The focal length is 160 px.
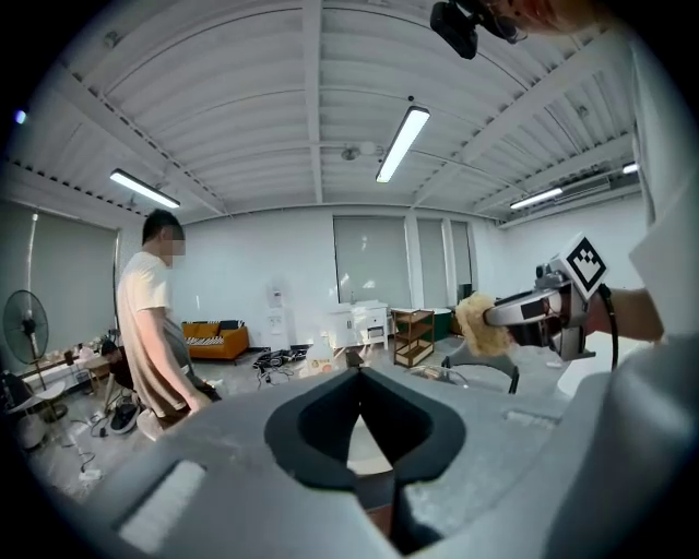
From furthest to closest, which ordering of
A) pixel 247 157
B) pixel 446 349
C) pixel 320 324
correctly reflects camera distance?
1. pixel 320 324
2. pixel 446 349
3. pixel 247 157

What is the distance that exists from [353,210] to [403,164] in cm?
128.4

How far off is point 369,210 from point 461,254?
242.1 centimetres

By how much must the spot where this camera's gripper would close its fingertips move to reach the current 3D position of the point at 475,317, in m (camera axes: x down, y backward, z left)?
(-0.009, -0.083, -0.159)

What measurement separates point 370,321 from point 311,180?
245.6 cm

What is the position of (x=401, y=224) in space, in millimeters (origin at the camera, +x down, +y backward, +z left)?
(-1278, -3281, -1004)

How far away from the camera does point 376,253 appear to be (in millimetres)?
3204

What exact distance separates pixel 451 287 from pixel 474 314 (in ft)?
12.383

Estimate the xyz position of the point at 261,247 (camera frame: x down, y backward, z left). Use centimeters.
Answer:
(-69.4, -276.6, 169.5)

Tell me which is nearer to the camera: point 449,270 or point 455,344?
point 455,344

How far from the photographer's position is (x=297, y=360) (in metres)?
2.434

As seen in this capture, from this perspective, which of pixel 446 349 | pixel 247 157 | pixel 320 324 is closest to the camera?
pixel 247 157

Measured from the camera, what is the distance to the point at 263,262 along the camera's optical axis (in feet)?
9.118

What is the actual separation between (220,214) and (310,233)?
5.880 feet

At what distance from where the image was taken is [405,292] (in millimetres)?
3328

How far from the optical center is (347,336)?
102.02 inches

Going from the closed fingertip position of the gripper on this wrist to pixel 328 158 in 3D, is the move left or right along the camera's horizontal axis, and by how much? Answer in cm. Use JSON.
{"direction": "left", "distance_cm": 34.5}

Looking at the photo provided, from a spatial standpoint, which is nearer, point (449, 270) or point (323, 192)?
point (323, 192)

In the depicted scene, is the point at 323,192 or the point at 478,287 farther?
the point at 478,287

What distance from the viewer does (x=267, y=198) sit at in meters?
2.584

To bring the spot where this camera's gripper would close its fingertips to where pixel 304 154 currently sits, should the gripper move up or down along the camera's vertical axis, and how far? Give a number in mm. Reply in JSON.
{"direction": "up", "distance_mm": 1702}

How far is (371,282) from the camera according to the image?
319.8 centimetres

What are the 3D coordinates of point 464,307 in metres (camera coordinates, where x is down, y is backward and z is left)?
(0.032, -0.206, -0.157)

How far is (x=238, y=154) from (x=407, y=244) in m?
3.207

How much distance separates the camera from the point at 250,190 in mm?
2274

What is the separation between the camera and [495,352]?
0.175 m

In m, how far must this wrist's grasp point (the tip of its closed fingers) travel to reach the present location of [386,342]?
2.770
